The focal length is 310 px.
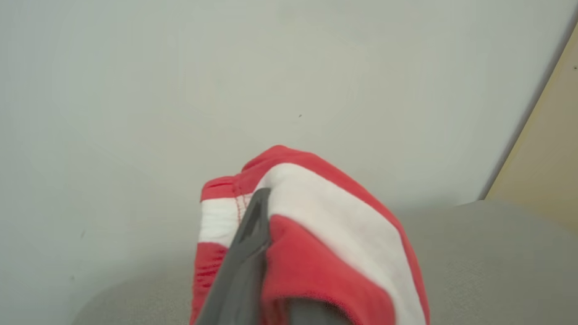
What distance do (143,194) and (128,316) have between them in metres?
0.251

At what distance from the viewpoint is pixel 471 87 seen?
75.4cm

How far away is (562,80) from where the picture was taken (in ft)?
2.509

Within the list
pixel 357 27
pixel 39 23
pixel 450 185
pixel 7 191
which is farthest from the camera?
pixel 450 185

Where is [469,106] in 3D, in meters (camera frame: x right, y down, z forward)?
(0.458, -0.141, 0.782)

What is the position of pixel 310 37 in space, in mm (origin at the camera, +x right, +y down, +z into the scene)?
(36, -207, 523)

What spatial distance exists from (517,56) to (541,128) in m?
0.224

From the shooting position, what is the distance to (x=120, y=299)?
1.101ft

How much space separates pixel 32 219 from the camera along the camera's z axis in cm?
46.6

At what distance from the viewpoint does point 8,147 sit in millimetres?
409

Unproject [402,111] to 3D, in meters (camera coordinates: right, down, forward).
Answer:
(0.255, -0.114, 0.694)

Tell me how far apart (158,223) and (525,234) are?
77.5 cm

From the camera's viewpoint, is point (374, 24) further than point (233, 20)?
Yes

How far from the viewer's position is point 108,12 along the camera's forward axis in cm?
39.2

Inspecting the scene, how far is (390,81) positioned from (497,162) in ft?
1.871

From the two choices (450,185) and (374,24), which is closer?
(374,24)

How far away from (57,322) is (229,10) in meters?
0.618

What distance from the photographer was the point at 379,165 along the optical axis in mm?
742

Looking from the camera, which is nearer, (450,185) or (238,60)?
(238,60)

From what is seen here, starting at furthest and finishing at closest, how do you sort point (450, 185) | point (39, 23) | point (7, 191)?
1. point (450, 185)
2. point (7, 191)
3. point (39, 23)

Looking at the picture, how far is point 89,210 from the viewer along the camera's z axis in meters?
0.500

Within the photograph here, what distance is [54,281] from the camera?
532 mm

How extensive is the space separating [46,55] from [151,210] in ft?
0.926
